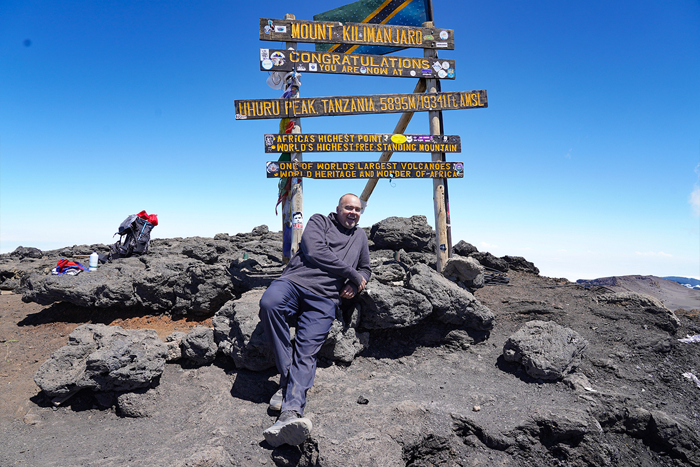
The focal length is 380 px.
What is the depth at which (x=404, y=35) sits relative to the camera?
6570mm

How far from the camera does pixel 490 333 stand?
5.62m

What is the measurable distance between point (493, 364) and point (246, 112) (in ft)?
17.0

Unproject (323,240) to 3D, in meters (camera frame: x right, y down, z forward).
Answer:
(-0.30, 0.08, 4.37)

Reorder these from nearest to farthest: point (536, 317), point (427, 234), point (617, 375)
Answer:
point (617, 375)
point (536, 317)
point (427, 234)

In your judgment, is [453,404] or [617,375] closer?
[453,404]

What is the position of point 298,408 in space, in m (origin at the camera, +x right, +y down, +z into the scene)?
(-0.48, 1.62, 3.53)

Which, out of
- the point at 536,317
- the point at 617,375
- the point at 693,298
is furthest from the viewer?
the point at 693,298

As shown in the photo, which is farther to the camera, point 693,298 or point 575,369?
point 693,298

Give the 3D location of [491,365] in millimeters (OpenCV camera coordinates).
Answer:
(1849, 1719, 4984)

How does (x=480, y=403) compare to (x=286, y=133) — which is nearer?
(x=480, y=403)

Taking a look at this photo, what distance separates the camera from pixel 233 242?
1062 centimetres

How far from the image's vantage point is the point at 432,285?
536 cm

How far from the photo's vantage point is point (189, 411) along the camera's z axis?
4051 mm

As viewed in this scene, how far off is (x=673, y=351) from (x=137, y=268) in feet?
28.8

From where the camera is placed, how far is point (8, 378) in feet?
15.8

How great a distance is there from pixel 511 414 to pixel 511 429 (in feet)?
0.73

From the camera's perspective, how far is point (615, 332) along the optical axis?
570 centimetres

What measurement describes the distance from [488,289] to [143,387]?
5.80 metres

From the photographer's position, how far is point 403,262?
21.3 feet

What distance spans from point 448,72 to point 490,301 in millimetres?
4038

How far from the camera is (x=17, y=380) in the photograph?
477 cm

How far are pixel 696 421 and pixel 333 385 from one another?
411 centimetres
